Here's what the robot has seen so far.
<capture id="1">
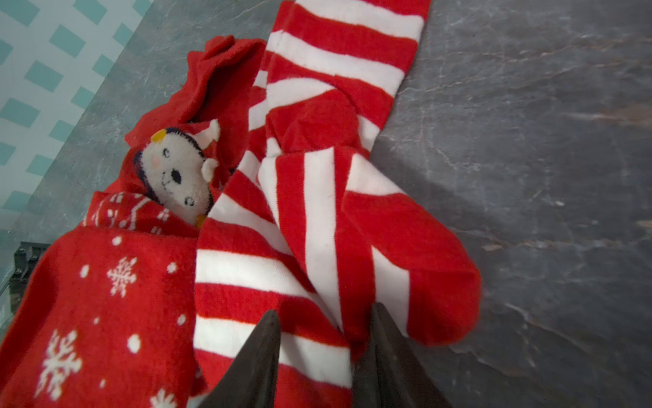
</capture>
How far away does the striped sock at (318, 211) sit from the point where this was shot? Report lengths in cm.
10.4

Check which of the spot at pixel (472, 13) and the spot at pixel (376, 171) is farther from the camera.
spot at pixel (472, 13)

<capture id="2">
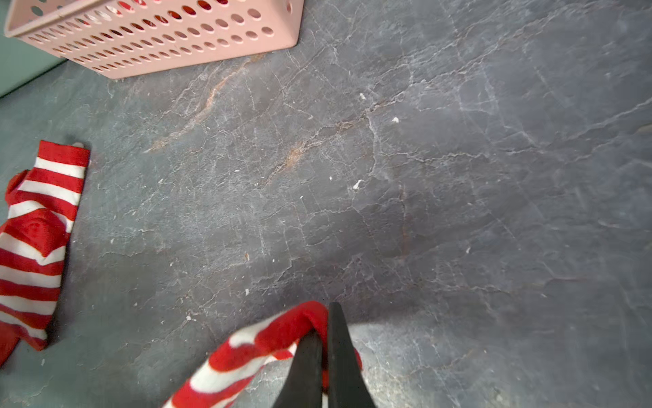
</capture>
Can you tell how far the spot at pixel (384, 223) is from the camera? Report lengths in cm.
14.7

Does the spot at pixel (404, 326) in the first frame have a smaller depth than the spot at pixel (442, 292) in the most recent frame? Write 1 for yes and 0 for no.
1

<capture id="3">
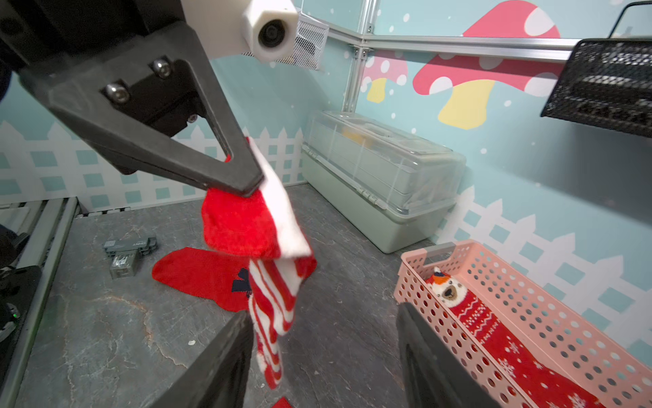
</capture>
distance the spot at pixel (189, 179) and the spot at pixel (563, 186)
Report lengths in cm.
61.2

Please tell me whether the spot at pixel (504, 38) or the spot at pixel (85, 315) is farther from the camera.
spot at pixel (504, 38)

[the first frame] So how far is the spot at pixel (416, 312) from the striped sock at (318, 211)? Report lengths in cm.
5.5

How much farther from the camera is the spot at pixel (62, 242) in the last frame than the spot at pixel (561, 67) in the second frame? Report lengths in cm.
26.8

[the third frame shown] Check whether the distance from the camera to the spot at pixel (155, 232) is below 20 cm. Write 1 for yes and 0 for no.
0

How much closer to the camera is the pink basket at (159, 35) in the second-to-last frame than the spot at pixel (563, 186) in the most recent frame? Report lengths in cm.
23.5

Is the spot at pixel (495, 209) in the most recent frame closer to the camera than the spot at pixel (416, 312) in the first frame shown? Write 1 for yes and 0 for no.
0

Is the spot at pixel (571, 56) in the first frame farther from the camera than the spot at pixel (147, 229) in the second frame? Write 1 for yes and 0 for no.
0

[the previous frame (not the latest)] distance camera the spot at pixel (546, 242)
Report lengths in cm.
11.7

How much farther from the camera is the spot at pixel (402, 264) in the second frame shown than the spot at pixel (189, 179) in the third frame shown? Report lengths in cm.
2.7

